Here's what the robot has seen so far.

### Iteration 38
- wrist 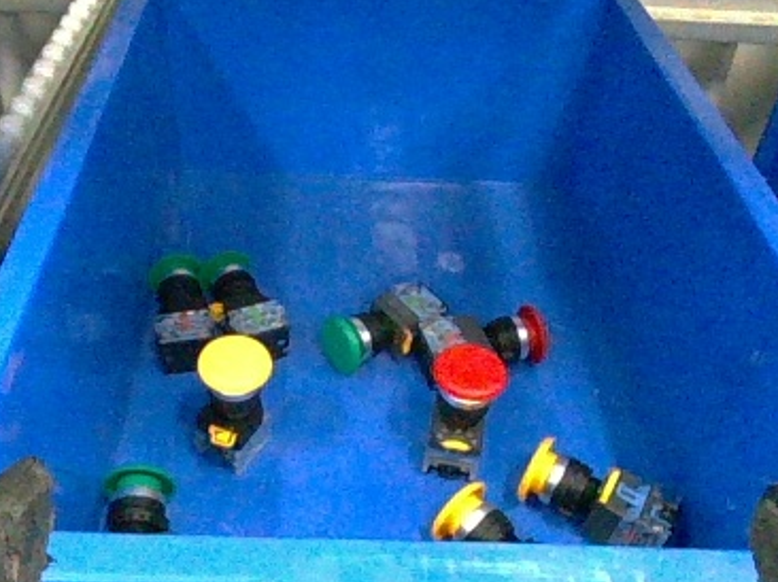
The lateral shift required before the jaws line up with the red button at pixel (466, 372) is 7.0 centimetres to the right.

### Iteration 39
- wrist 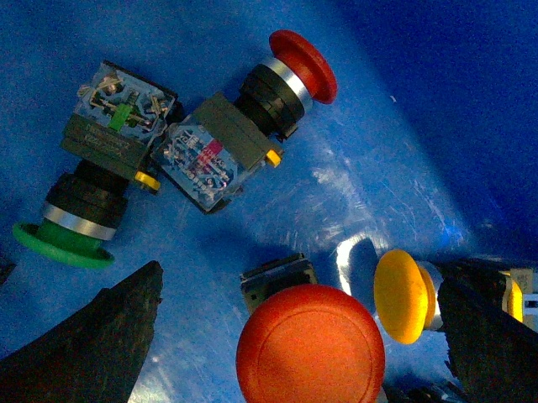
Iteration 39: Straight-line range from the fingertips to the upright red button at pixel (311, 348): 2.4 centimetres.

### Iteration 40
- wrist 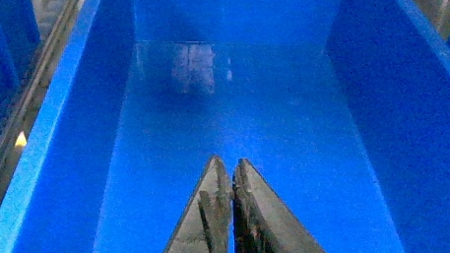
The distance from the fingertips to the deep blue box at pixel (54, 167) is 22.8 centimetres.

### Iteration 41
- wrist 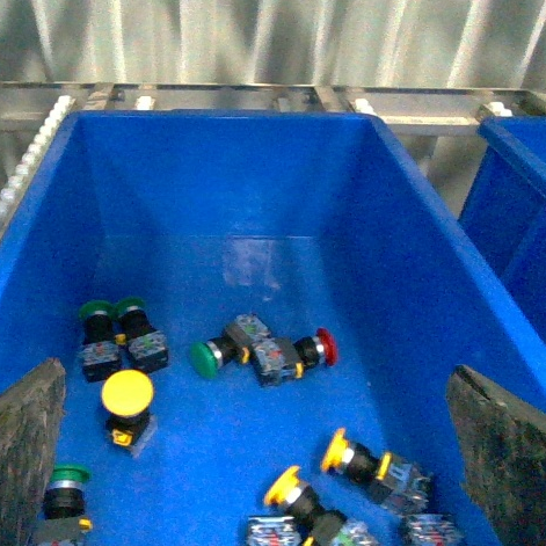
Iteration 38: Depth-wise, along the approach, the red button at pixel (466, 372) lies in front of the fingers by 28.8 centimetres.
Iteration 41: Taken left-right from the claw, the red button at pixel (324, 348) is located 10.7 centimetres to the right.
